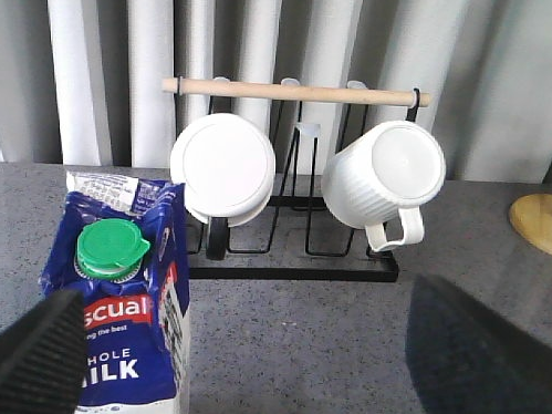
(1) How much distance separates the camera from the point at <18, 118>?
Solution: 63.2 centimetres
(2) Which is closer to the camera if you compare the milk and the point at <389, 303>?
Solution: The milk
